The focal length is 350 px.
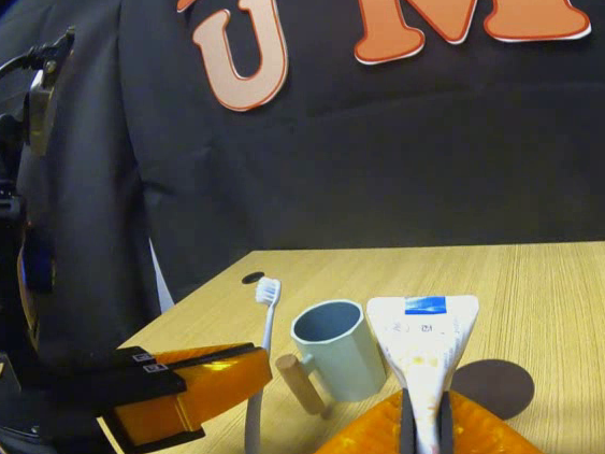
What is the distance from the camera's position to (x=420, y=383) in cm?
11.7

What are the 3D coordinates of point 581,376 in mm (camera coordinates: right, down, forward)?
(244, 160, 207)

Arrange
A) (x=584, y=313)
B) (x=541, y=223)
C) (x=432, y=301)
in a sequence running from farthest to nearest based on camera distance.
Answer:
(x=541, y=223) → (x=584, y=313) → (x=432, y=301)

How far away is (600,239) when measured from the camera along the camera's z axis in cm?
41.0

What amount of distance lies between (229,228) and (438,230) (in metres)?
0.613

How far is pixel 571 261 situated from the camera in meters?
0.391

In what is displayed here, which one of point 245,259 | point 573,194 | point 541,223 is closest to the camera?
point 573,194

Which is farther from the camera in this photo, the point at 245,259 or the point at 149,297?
the point at 149,297

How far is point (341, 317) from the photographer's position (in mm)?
333

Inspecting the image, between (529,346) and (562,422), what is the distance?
0.116 metres

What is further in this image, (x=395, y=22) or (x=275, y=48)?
(x=275, y=48)

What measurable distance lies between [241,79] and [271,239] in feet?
1.512

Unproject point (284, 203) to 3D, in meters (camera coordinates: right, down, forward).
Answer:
(-0.045, -0.061, 0.811)

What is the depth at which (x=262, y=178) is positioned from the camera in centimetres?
80.9

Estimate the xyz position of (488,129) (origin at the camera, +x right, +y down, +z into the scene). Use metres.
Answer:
(0.270, -0.176, 0.447)

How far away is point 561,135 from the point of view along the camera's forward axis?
376 millimetres

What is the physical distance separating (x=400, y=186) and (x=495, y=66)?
0.298 meters

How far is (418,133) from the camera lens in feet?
1.723

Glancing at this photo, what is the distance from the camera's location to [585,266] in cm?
36.7

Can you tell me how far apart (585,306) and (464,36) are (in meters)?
0.459

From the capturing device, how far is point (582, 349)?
23.7cm

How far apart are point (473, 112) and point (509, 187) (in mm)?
154
